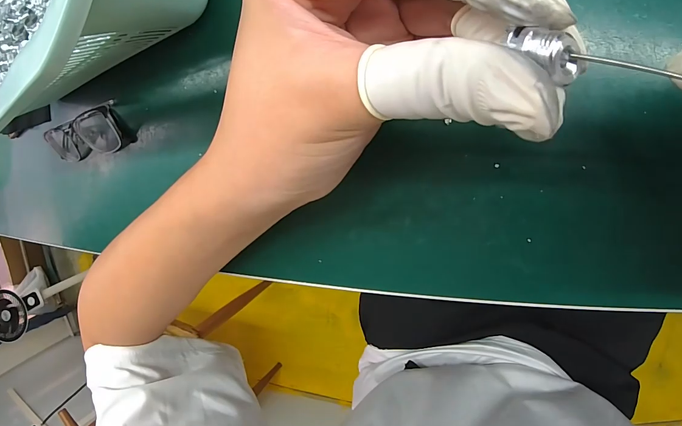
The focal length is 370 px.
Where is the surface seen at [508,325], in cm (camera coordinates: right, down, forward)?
(20.0, 13.2, 40.0)

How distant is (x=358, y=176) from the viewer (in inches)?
7.38

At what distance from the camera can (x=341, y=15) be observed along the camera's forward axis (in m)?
0.11

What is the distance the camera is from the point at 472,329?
1.360 feet

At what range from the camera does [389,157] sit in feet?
0.59

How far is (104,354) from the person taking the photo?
235mm

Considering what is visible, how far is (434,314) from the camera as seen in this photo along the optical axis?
0.42 meters

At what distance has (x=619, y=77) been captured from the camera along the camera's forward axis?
126 millimetres

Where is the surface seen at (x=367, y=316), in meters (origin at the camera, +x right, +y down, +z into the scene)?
(0.036, 0.141, 0.498)

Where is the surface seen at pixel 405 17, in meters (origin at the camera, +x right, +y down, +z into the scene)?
(0.021, -0.067, 0.113)

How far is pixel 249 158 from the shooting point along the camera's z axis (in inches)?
4.69

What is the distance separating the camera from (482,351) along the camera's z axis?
402mm
